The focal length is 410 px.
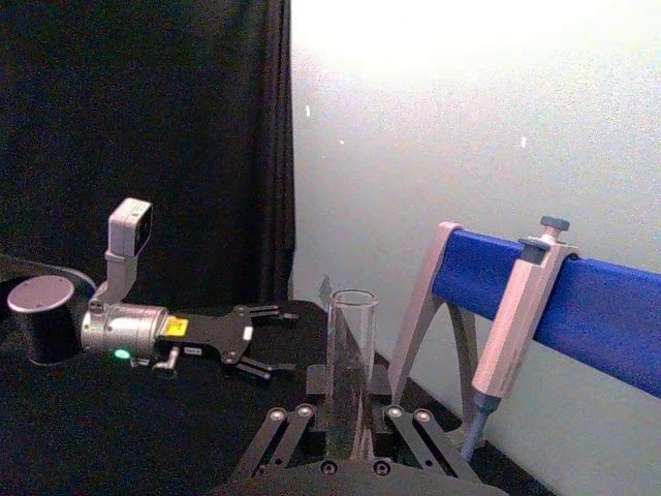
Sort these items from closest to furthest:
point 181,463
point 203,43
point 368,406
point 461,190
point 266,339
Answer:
point 368,406, point 181,463, point 461,190, point 266,339, point 203,43

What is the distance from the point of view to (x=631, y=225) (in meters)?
0.35

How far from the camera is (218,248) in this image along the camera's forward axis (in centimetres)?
103.7

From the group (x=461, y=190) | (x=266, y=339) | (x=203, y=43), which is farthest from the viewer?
(x=203, y=43)

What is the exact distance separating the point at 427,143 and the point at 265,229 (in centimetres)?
57.4

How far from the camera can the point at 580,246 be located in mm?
395

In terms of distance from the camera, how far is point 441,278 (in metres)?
0.40

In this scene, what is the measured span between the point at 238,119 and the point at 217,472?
0.81 meters

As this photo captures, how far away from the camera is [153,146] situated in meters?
0.91

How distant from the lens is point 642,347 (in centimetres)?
23.9

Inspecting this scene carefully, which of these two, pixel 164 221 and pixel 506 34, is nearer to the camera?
pixel 506 34

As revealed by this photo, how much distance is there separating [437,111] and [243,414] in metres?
0.49

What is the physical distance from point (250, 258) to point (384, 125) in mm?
558

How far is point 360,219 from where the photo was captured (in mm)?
771

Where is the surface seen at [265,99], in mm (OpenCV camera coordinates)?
(-158, -377, 1028)

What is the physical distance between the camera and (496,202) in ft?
1.59

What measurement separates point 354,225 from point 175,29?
0.60 metres

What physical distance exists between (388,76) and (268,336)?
510 mm

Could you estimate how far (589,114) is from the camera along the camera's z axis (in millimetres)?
379

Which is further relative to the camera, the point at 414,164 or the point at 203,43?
the point at 203,43

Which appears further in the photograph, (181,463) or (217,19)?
(217,19)

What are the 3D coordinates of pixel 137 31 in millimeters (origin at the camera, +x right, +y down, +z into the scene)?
(-404, -460, 855)

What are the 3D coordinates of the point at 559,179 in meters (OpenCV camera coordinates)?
(0.235, -0.070, 0.410)
